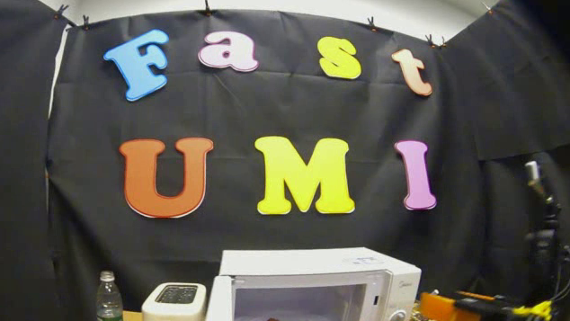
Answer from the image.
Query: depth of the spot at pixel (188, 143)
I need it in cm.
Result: Roughly 88.9 centimetres.
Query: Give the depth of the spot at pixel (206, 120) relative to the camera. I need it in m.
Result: Depth: 0.933 metres.
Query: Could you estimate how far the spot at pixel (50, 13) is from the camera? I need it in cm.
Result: Around 71.6 centimetres.
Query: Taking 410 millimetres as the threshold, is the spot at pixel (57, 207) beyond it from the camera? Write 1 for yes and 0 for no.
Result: 1
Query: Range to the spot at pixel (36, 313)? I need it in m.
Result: The depth is 0.476 metres.
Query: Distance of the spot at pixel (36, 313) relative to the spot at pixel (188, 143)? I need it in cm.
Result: About 79.1 centimetres apart.
